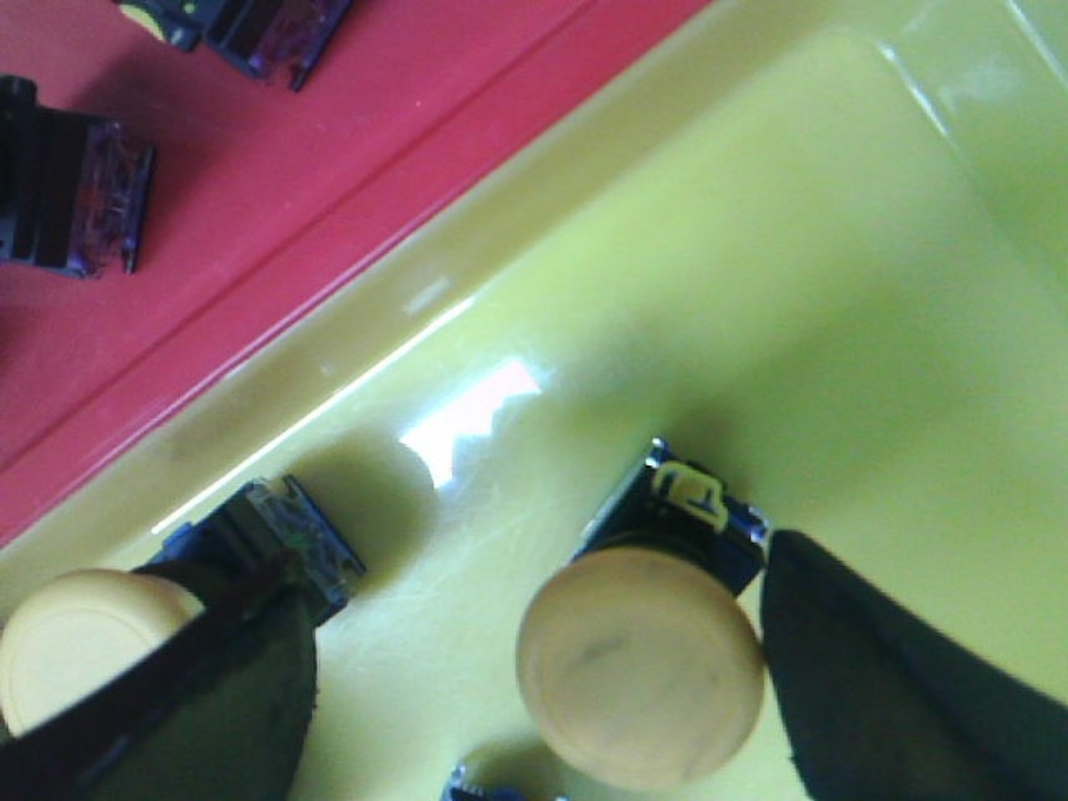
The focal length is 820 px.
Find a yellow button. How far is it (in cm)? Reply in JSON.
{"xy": [639, 663], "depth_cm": 11.5}
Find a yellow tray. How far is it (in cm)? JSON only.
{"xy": [780, 257], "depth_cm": 19.1}
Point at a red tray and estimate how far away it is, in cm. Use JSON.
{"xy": [284, 191], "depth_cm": 20.7}
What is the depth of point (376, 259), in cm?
17.7
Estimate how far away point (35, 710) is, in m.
0.142
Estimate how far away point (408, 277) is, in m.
0.190
